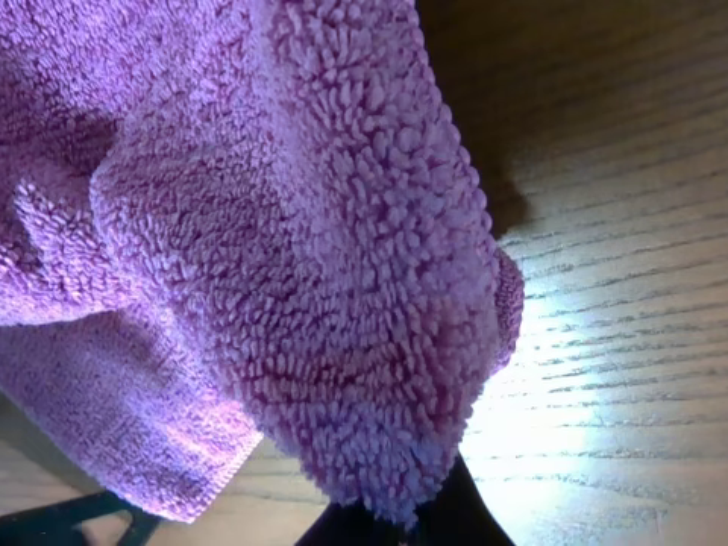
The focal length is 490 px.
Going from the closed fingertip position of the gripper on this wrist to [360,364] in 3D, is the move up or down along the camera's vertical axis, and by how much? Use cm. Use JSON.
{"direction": "up", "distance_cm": 1.9}

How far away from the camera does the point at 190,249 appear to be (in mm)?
105

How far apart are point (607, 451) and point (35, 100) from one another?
0.19 meters

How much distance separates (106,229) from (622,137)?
11.7 centimetres

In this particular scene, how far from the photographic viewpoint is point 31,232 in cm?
14.5

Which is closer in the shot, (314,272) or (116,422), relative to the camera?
(314,272)

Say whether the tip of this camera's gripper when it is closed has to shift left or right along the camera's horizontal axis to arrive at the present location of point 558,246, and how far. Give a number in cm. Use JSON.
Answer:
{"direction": "right", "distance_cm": 4.0}

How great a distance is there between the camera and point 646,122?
99 mm

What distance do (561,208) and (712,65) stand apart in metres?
0.04

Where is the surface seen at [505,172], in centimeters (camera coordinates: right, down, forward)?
(3.4, -2.4, 11.4)

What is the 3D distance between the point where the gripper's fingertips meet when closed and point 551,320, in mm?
56

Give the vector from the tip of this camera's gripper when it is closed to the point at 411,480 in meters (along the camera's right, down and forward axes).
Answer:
(-0.001, -0.005, -0.025)

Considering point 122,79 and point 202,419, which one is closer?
point 122,79

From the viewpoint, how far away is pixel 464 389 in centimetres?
7.7

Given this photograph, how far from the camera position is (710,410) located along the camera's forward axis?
121 mm

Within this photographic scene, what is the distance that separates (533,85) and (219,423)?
147 mm

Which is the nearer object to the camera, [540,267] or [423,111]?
[423,111]

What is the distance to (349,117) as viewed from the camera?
8.2 cm

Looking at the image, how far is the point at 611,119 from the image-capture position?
10.1 cm

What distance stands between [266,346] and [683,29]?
10.1 centimetres

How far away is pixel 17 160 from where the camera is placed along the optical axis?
14.5 cm

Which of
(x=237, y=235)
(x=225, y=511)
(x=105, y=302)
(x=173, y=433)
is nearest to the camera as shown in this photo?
(x=237, y=235)

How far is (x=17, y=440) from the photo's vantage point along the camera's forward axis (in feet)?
0.80

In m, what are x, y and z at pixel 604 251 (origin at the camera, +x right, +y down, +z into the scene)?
(0.058, -0.005, 0.114)

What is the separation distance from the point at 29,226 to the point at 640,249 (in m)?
0.16

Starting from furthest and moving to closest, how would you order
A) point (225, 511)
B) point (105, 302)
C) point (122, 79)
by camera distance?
point (225, 511) > point (105, 302) > point (122, 79)

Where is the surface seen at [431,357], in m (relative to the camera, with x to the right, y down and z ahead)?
(0.011, 0.013, 0.078)
